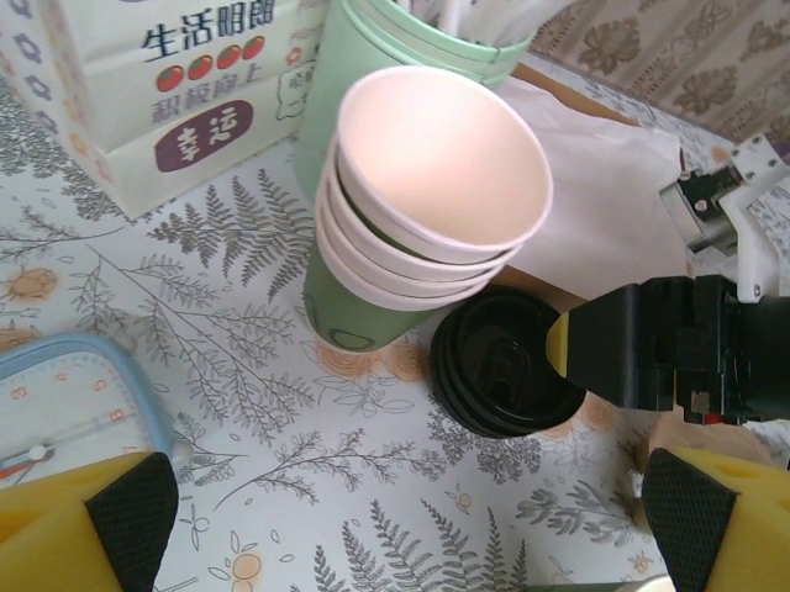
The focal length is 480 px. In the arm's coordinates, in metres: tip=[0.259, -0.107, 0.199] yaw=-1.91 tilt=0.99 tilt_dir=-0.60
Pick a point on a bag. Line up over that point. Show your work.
Bag: pixel (157, 93)
Spot straight below the gripper: (275, 523)
Offset right in the picture: about -0.090 m
Offset up in the picture: about 0.185 m
Picture right, in the arm's axes = (cos(yaw), sin(yaw)) = (cos(-1.91), sin(-1.91)) = (-0.333, -0.943)
Picture up, in the arm's axes = (-sin(yaw), cos(yaw)) = (0.943, -0.333)
Move = offset right * picture right + offset up * picture up = -0.090 * (-0.333, -0.943) + 0.185 * (0.943, -0.333) = (0.204, 0.023) m
Target = tip + move = (0.259, -0.107) + (0.204, 0.023) = (0.463, -0.084) m
Distance to move = sqrt(0.204^2 + 0.023^2) = 0.205 m
Lined up to begin with (within 0.02 m)? 0.205 >= 0.02, so no
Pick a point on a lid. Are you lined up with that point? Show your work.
Lid: pixel (498, 381)
Spot straight below the gripper: (275, 523)
Offset right in the picture: about 0.122 m
Offset up in the picture: about 0.078 m
Picture right, in the arm's axes = (cos(yaw), sin(yaw)) = (cos(-1.91), sin(-1.91)) = (-0.333, -0.943)
Picture up, in the arm's axes = (-sin(yaw), cos(yaw)) = (0.943, -0.333)
Move = offset right * picture right + offset up * picture up = 0.122 * (-0.333, -0.943) + 0.078 * (0.943, -0.333) = (0.033, -0.141) m
Target = tip + move = (0.259, -0.107) + (0.033, -0.141) = (0.292, -0.248) m
Distance to move = sqrt(0.033^2 + (-0.141)^2) = 0.145 m
Lined up (within 0.02 m)? 0.145 >= 0.02, so no
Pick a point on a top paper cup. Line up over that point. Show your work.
Top paper cup: pixel (442, 167)
Spot straight below the gripper: (275, 523)
Offset right in the picture: about 0.042 m
Offset up in the picture: about 0.141 m
Picture right, in the arm's axes = (cos(yaw), sin(yaw)) = (cos(-1.91), sin(-1.91)) = (-0.333, -0.943)
Picture up, in the arm's axes = (-sin(yaw), cos(yaw)) = (0.943, -0.333)
Move = offset right * picture right + offset up * picture up = 0.042 * (-0.333, -0.943) + 0.141 * (0.943, -0.333) = (0.119, -0.087) m
Target = tip + move = (0.259, -0.107) + (0.119, -0.087) = (0.378, -0.194) m
Distance to move = sqrt(0.119^2 + (-0.087)^2) = 0.147 m
Lined up to begin with (within 0.02 m)? 0.147 >= 0.02, so no
